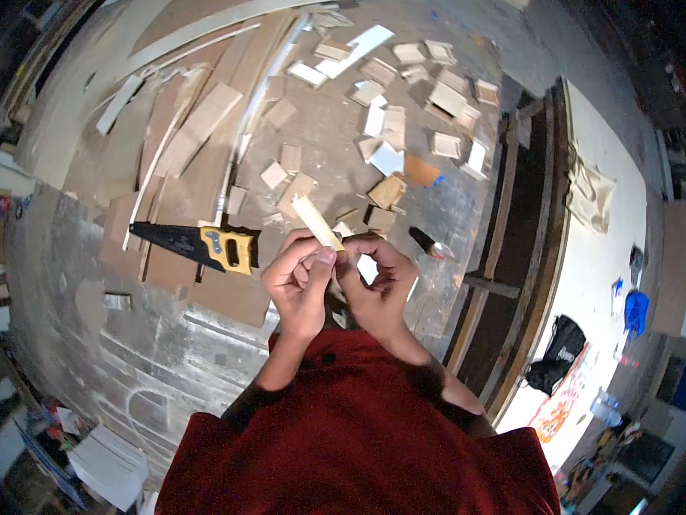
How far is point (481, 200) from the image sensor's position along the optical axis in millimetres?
699

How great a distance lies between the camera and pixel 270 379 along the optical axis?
1.028ft

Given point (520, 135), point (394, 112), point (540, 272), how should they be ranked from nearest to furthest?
point (394, 112) → point (540, 272) → point (520, 135)

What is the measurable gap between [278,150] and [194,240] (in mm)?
318

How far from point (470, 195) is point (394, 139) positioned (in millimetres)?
273

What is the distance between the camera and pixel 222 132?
0.55 meters

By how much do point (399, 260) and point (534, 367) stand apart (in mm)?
974

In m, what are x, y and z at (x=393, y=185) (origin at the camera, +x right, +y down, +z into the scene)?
(0.135, -0.189, 0.677)

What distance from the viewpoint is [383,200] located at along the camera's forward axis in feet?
2.20

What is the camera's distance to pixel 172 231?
583mm

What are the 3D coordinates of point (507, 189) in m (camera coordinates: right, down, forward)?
(0.984, -0.403, 1.330)

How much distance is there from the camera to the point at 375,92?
0.65 m

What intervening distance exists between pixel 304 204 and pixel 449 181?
60.7 centimetres

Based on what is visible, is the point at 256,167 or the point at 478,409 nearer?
the point at 478,409

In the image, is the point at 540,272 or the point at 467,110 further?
the point at 540,272

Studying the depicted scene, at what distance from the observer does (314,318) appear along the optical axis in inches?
10.57

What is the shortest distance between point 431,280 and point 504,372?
0.62 metres

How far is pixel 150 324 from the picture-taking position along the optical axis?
1.19 m

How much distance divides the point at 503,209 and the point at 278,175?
1315mm

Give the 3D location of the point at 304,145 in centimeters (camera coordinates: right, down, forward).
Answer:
(-10.0, -29.6, 65.2)

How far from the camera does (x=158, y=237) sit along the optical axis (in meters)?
0.58

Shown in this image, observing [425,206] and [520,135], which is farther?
[520,135]

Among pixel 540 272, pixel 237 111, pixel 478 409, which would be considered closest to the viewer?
pixel 478 409
